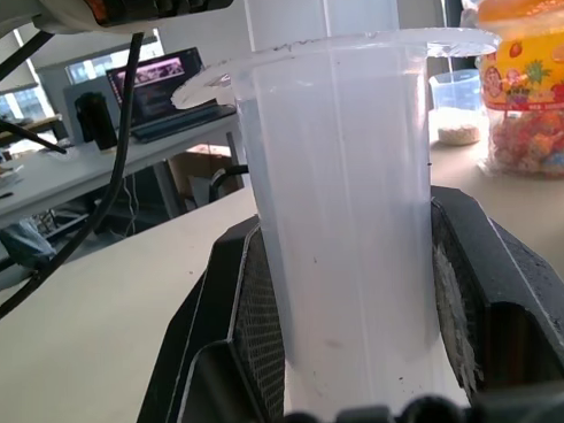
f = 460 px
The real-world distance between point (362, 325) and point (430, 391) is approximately 2.0cm.
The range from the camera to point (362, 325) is 8.3cm.
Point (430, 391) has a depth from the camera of 8.7cm.
